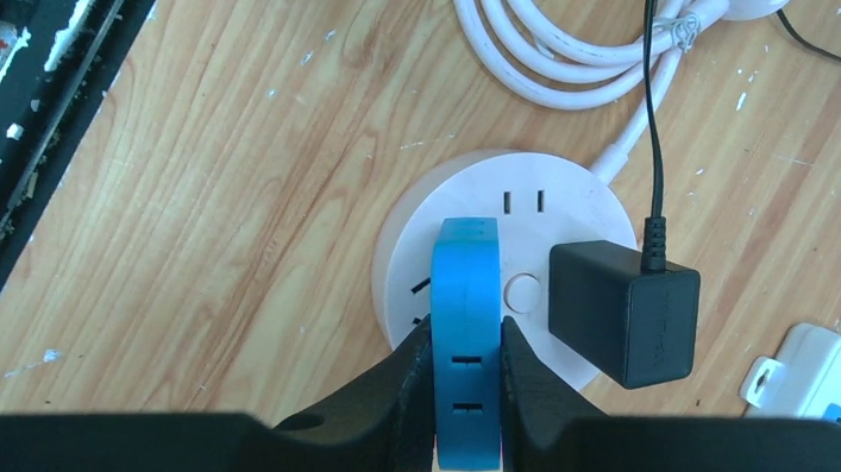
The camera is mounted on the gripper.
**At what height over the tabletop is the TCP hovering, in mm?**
58

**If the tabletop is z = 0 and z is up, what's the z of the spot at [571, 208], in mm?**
33

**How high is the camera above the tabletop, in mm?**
192

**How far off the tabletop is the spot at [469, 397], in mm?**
88

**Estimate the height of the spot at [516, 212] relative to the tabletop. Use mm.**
30

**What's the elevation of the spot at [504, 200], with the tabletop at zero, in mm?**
29

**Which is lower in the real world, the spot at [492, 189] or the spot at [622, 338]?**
spot at [492, 189]

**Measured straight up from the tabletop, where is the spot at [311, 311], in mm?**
0

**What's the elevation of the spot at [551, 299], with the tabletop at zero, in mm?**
37

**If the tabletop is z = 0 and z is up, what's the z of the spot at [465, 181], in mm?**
27

